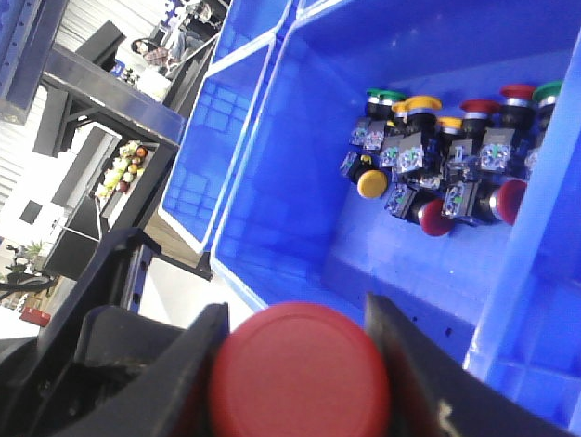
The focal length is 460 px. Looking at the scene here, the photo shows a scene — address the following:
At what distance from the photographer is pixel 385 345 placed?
0.319 feet

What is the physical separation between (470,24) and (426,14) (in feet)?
0.13

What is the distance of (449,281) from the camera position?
1.446 ft

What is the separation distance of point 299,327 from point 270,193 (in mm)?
501

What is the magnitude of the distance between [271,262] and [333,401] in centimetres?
52.2

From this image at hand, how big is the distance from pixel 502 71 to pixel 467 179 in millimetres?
123

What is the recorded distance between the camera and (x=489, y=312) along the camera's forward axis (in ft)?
0.69

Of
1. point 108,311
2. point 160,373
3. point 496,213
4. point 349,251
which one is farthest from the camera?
point 349,251

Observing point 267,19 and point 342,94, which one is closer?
point 342,94

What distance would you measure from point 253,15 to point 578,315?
3.115ft

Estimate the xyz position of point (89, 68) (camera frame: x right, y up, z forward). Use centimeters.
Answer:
(-40.1, 29.9, 91.1)

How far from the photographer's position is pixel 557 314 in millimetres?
210

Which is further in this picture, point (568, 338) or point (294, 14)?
point (294, 14)

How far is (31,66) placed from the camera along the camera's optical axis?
82.0 centimetres

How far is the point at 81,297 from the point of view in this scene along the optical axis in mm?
176

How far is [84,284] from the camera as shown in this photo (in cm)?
18.0

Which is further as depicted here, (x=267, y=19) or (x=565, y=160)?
(x=267, y=19)

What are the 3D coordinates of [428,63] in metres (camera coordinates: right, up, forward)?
(0.158, 0.177, 0.523)

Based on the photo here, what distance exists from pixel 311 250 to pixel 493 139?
0.29 meters

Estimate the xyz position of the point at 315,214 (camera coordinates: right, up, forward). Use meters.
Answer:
(0.033, 0.006, 0.620)

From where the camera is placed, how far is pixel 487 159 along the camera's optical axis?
410 millimetres

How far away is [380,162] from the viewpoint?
0.55 meters

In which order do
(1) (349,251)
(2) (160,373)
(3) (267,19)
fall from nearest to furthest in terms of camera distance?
(2) (160,373)
(1) (349,251)
(3) (267,19)
